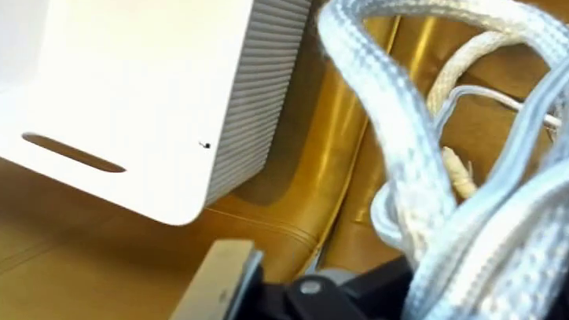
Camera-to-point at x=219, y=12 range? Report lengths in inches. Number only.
22.1

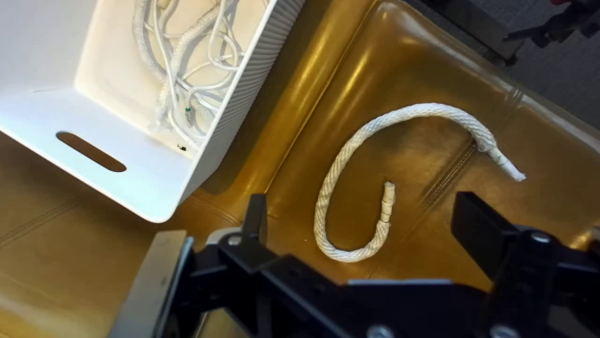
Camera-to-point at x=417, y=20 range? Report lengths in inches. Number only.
17.4

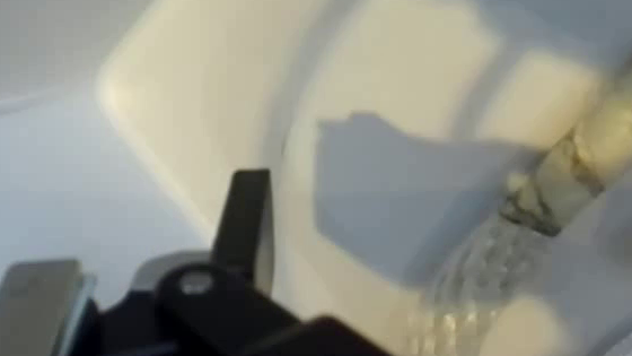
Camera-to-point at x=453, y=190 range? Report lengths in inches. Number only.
8.5

